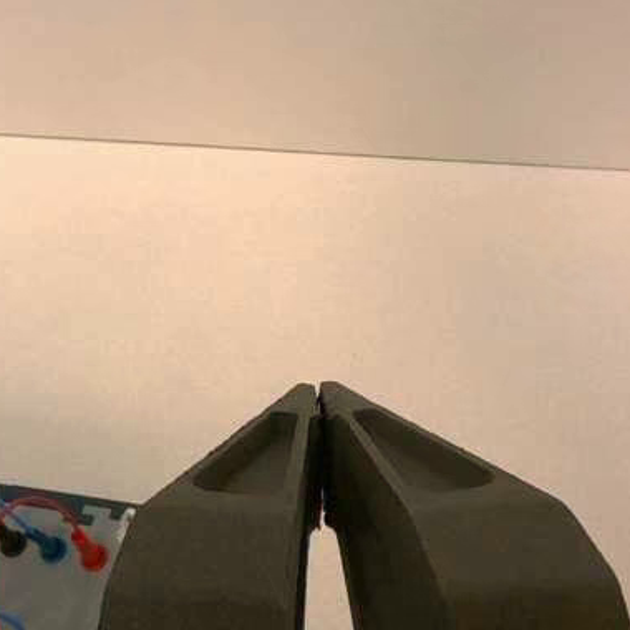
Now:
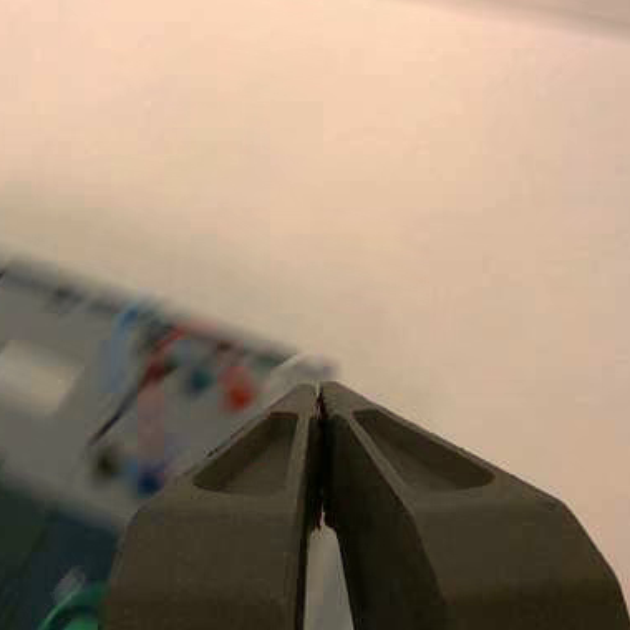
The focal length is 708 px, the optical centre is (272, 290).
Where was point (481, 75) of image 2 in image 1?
[350, 180]
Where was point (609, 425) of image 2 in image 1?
hidden
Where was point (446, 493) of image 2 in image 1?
on the gripper
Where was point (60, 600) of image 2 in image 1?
out of view
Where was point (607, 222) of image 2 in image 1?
[475, 303]
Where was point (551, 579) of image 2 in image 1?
on the gripper
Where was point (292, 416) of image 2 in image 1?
on the gripper
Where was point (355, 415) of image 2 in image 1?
on the gripper
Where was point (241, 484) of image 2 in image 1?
on the gripper
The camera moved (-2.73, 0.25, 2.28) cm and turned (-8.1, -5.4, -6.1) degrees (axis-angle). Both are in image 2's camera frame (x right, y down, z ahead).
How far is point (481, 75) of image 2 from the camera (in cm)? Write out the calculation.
In image 1: (350, 180)
Lens distortion: small
Corrected for the turn = (350, 180) rotated by (8.1, 5.4, 6.1) degrees = (439, 85)
Shift in x = 439 - 481 = -42 px
Pixels from centre = 439 - 272 = 167 px
Depth = (focal length * move right - pixels from centre * move ahead) / shift = (708 * (-2.73) - 167 * 2.28) / (-42) = (-1932.84 - 380.76) / (-42) = -2313.6 / (-42) = 55.1 cm
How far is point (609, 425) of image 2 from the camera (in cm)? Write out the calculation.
In image 1: hidden, so can't triangulate
Estimated depth: about 38.7 cm
